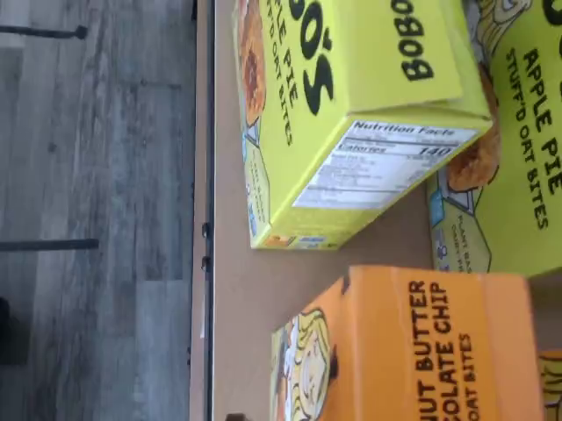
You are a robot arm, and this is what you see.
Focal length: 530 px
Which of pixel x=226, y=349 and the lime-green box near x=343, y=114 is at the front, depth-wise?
The lime-green box near x=343, y=114

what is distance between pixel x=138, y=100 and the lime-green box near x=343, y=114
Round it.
101cm

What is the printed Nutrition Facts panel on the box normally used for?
Informing people about food contents

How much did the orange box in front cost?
I can't tell its price from the photo.

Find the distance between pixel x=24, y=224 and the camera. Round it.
97cm

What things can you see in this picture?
I can see green and orange snack boxes on a brown surface, a grey wood-look floor, and some dark rods on the left.

